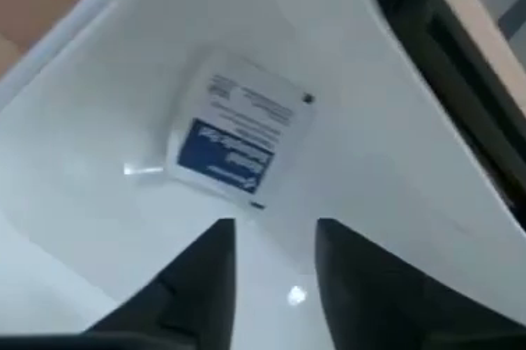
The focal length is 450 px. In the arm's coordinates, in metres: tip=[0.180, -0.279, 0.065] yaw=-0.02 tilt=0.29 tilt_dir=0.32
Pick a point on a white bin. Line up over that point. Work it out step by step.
White bin: pixel (63, 158)
Going straight down, the gripper lands at: (215, 158)
Offset right in the picture ≈ -0.057 m
Offset up in the picture ≈ 0.003 m
Picture right, in the arm's axes = (cos(yaw), sin(yaw)) = (cos(-0.02), sin(-0.02)) = (1.000, -0.020)
Picture up, in the arm's axes = (-sin(yaw), cos(yaw)) = (0.020, 1.000)
Move = offset right · picture right + offset up · picture up = -0.057 · (1.000, -0.020) + 0.003 · (0.020, 1.000) = (-0.057, 0.004) m
Goal = tip + move = (0.180, -0.279) + (-0.057, 0.004) = (0.123, -0.275) m
Length of the move = √((-0.057)² + 0.004²) = 0.057 m
Lined up to begin with (within 0.02 m)? 0.057 ≥ 0.02, so no
